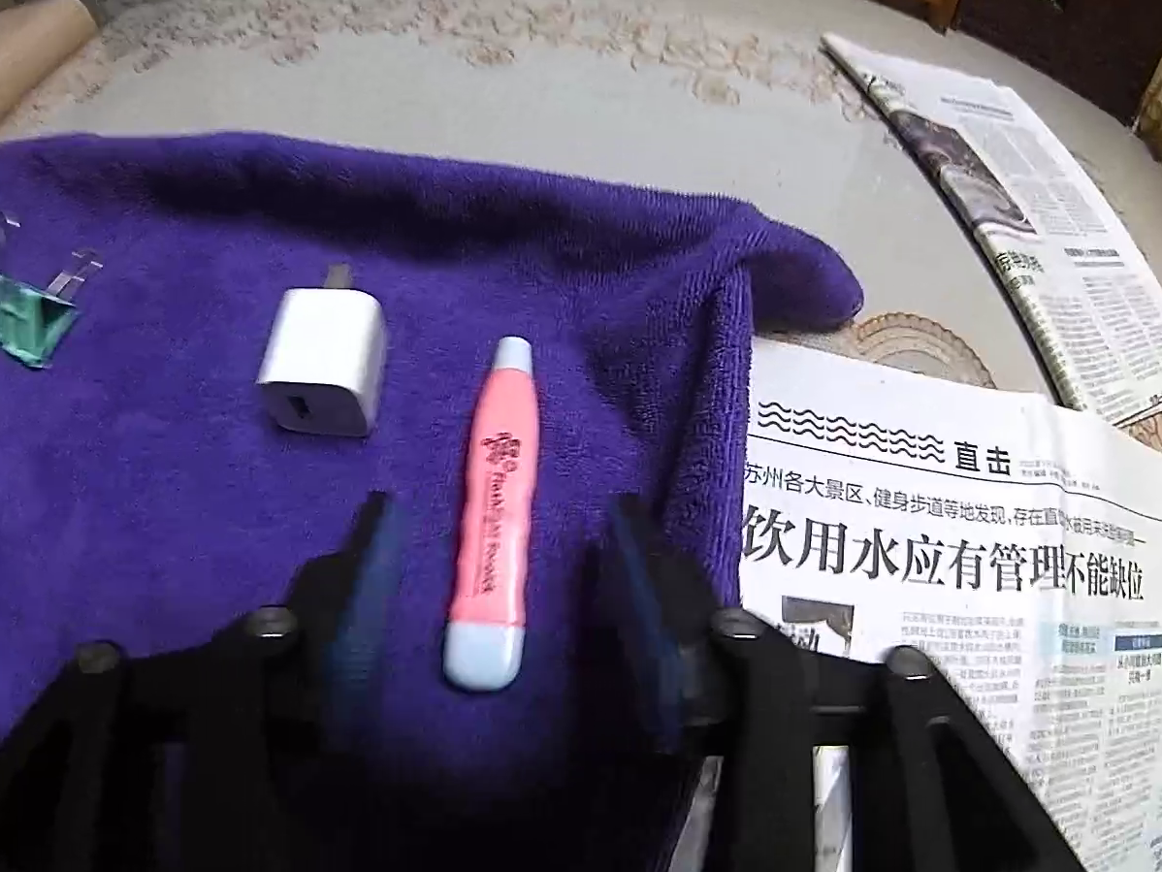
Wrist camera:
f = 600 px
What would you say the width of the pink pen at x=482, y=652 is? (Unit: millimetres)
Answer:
Maybe 15 mm.
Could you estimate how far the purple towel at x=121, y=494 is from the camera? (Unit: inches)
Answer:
5.6 in, roughly.
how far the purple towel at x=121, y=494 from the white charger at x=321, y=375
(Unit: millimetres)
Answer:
Straight line: 76 mm.
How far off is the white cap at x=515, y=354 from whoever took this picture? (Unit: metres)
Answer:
Estimated at 0.155 m.
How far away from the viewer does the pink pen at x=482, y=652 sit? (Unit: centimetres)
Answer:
The depth is 11.3 cm.
